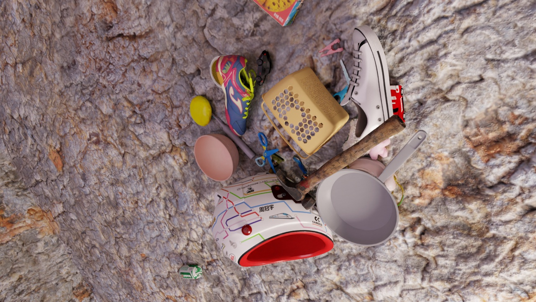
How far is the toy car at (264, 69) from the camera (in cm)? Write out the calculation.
Edge pixels: (264, 49), (262, 84)
Real span across the view ~ 9.0 cm
Span in pixels = sqrt((264 - 262)**2 + (84 - 49)**2) = 35 px
Focal length ~ 380 px
Distance = focal length * real span / span in pixels = 380 * 9.0 / 35 = 97.7 cm
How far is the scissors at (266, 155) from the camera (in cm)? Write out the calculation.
Edge pixels: (258, 132), (275, 173)
Real span across the view ~ 12.5 cm
Span in pixels = sqrt((275 - 258)**2 + (173 - 132)**2) = 44 px
Distance = focal length * real span / span in pixels = 380 * 12.5 / 44 = 108.0 cm
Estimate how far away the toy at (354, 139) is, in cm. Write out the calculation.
Edge pixels: (345, 141), (388, 155)
Real span across the view ~ 10.5 cm
Span in pixels = sqrt((388 - 345)**2 + (155 - 141)**2) = 45 px
Distance = focal length * real span / span in pixels = 380 * 10.5 / 45 = 88.7 cm
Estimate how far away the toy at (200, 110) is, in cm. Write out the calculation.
Edge pixels: (200, 95), (200, 125)
Real span across the view ~ 9.1 cm
Span in pixels = 125 - 95 = 30 px
Distance = focal length * real span / span in pixels = 380 * 9.1 / 30 = 115.3 cm
